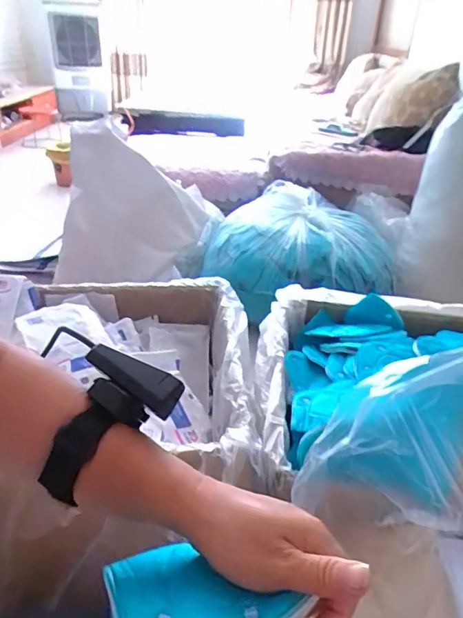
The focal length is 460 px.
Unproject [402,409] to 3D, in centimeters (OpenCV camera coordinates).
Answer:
(16.5, 9.7, 44.6)

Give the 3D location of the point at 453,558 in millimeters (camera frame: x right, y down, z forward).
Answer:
(236, 265, 491)

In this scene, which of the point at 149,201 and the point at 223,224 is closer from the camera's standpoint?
the point at 149,201

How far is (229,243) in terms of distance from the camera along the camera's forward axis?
5.893 ft

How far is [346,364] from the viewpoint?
715mm

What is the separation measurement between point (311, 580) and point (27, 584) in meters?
0.404

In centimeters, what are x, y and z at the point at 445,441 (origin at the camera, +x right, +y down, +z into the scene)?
(21.2, 13.1, 45.7)

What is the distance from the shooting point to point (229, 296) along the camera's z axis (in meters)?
0.899

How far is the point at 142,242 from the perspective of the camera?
1.413 metres

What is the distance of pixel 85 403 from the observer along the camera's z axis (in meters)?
0.316

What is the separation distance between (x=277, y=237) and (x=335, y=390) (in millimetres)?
1158

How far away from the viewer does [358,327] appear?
32.40 inches

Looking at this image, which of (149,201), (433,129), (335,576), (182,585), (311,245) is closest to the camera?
(335,576)

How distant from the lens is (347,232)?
1744mm

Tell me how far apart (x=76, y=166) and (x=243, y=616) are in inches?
52.99

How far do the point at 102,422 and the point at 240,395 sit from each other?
35.9cm

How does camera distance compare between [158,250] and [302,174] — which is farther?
[302,174]

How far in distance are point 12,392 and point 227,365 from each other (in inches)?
16.44

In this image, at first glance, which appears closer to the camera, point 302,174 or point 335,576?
point 335,576

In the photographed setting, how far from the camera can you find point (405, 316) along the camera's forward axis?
35.07 inches

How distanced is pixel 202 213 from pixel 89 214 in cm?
36.5

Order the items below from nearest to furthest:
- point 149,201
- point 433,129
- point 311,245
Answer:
point 149,201 < point 311,245 < point 433,129

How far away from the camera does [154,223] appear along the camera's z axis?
4.607ft
